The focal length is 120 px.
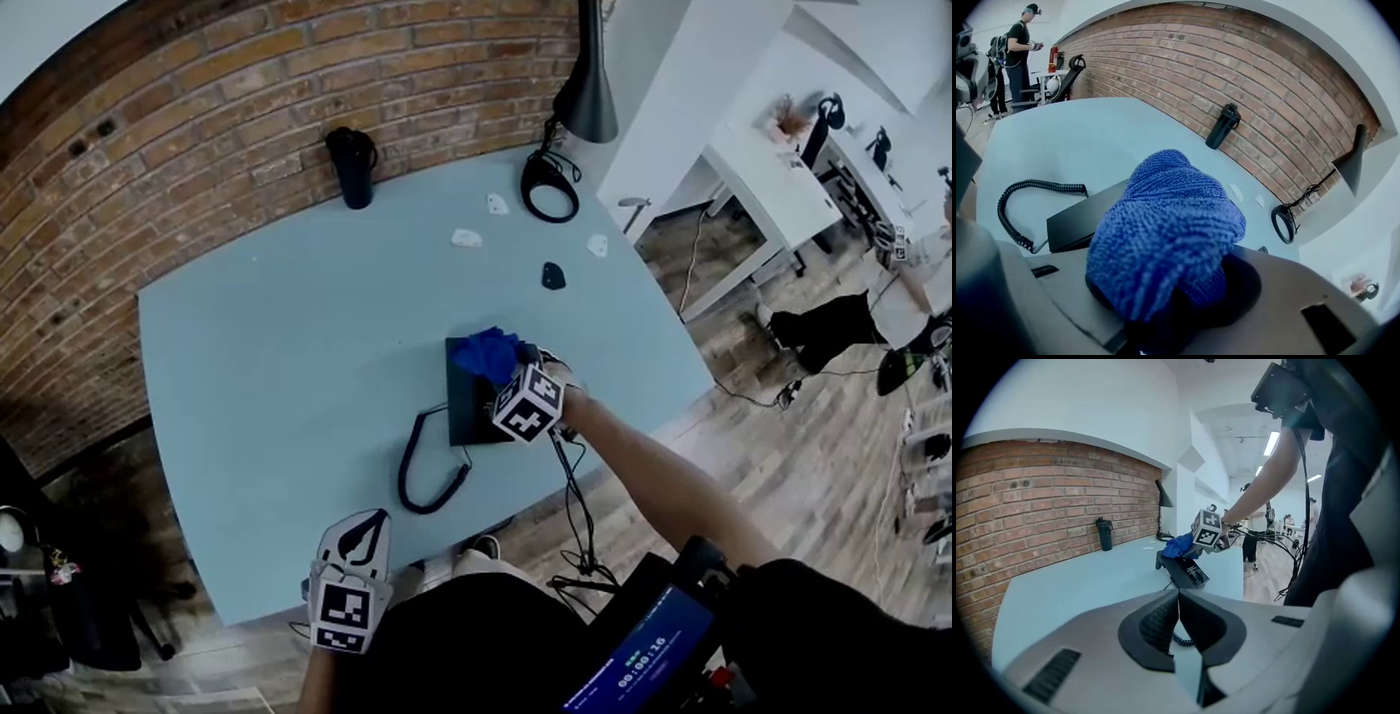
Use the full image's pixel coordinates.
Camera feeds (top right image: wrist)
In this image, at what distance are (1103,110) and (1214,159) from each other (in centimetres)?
50.8

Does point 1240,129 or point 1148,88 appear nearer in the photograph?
point 1240,129

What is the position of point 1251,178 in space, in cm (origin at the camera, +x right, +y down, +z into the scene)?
(34.9, 0.2, 50.2)

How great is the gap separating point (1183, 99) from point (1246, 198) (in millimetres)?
557

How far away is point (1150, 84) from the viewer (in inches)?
23.55

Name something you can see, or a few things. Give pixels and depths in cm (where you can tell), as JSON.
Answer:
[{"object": "telephone", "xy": [1082, 215], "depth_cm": 10.9}, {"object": "cloth", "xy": [1168, 227]}]

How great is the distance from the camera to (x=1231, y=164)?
0.51 m

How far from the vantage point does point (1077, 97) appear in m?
1.16

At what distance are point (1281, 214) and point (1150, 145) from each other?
0.58 metres

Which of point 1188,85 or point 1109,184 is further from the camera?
point 1188,85

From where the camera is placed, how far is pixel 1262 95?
1.188 feet

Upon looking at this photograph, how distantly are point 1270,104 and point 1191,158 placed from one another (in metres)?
0.41

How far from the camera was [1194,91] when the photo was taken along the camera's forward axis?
0.50 m

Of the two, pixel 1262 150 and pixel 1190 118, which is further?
pixel 1190 118

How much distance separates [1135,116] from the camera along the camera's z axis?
17.93 inches

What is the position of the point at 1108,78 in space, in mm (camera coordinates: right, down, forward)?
(-613, -877, 743)

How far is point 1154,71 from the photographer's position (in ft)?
1.78

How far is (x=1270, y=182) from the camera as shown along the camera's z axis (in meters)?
0.49
